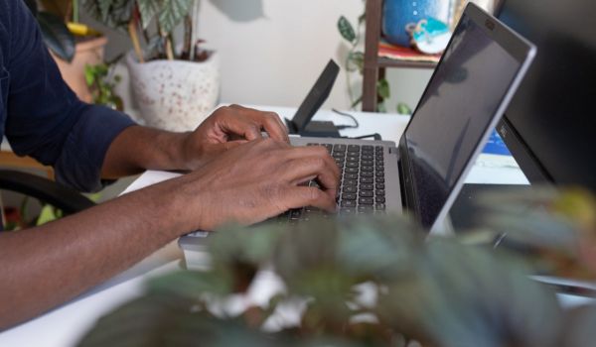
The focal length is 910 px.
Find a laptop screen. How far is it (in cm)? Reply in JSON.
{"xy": [456, 114], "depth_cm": 95.5}
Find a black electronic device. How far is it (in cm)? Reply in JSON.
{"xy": [314, 106], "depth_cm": 136.2}
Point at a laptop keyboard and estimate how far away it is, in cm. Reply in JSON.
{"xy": [352, 182], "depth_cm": 106.7}
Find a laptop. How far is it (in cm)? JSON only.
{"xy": [433, 128], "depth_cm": 104.0}
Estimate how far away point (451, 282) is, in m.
0.520
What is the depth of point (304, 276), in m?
0.529
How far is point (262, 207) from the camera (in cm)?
94.2
